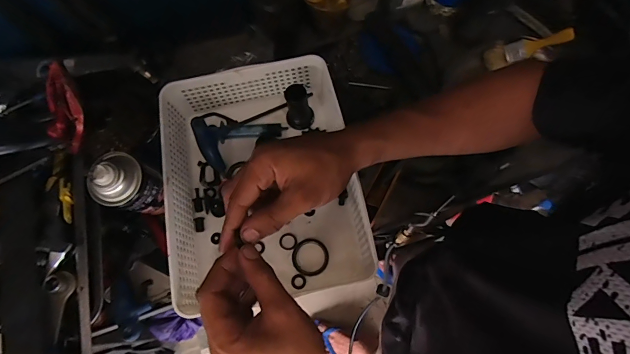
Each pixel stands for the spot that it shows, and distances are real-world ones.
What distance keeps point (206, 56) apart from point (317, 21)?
0.21m

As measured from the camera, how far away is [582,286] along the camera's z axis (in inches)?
8.78

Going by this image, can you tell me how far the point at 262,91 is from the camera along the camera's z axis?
0.58m

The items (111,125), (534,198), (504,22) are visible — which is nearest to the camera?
(111,125)

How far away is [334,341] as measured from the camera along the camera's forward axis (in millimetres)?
1267

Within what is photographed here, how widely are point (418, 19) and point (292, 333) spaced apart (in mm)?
605

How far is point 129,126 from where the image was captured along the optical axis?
19.19 inches

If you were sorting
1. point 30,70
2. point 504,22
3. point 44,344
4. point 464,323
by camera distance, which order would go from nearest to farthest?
point 464,323
point 44,344
point 30,70
point 504,22

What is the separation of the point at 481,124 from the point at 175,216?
0.38m

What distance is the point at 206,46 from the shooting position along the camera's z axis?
2.174 feet

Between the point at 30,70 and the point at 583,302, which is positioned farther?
the point at 30,70

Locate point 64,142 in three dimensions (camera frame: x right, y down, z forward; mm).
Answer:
(-352, -48, 514)

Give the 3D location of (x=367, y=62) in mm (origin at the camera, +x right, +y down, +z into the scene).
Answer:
(91, -200, 642)

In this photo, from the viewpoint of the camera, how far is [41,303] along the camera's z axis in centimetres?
41.8

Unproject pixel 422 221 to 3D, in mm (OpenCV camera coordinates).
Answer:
(165, 67, 558)

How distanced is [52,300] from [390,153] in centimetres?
42.3

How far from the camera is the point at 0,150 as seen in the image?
1.566ft

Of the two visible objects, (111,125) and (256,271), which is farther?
(111,125)

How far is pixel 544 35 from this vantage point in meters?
0.65

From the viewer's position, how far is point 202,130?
55.1cm

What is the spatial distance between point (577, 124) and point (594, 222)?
0.405 ft

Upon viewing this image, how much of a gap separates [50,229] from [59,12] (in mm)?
295
